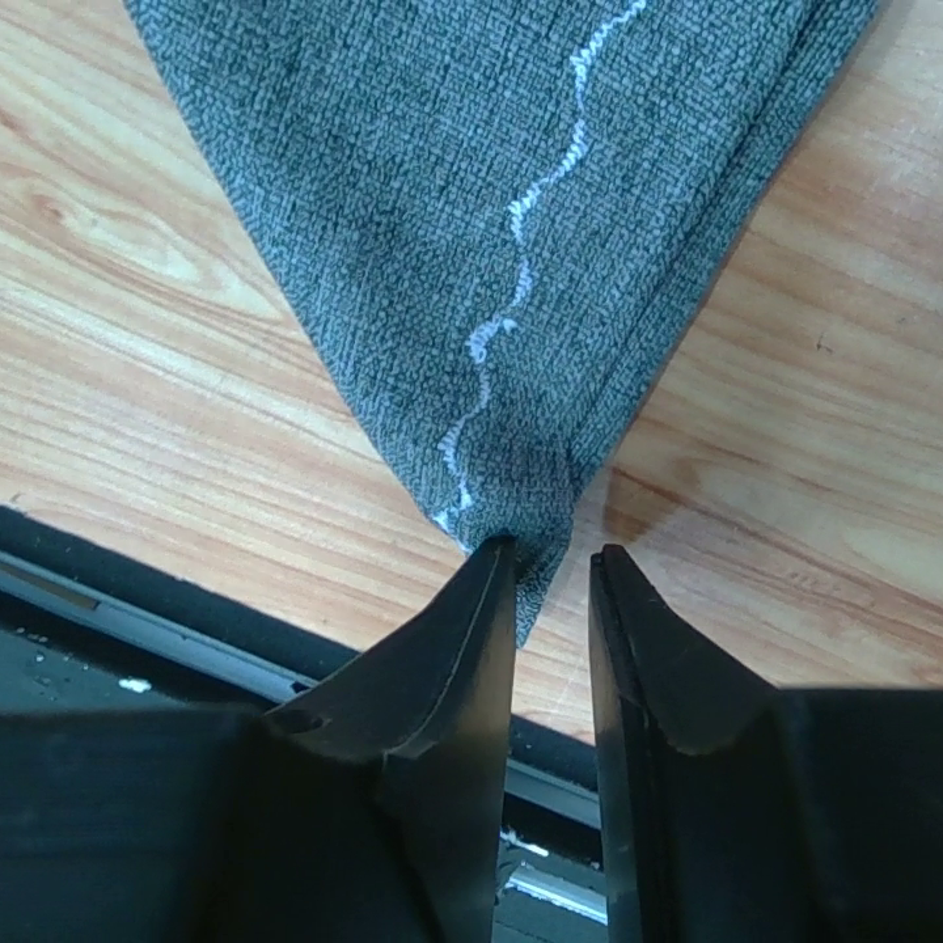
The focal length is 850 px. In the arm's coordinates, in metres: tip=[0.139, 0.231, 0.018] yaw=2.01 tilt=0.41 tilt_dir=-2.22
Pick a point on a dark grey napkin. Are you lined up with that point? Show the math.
Dark grey napkin: at (495, 159)
Spot straight below the gripper: (548, 565)
Gap right in the picture ≈ -0.007 m
Gap up in the picture ≈ 0.068 m
Picture right, in the arm's axes = (cos(yaw), sin(yaw)) = (cos(2.01), sin(2.01)) = (-0.425, 0.905)
Picture up, in the arm's axes = (-sin(yaw), cos(yaw)) = (-0.905, -0.425)
Move = gap right × picture right + gap up × picture up = -0.007 × (-0.425, 0.905) + 0.068 × (-0.905, -0.425) = (-0.059, -0.035) m
New position = tip + move = (0.139, 0.231) + (-0.059, -0.035) = (0.080, 0.196) m
Distance to move = √((-0.059)² + (-0.035)²) = 0.069 m
Lined up (within 0.02 m)? 0.069 ≥ 0.02, so no
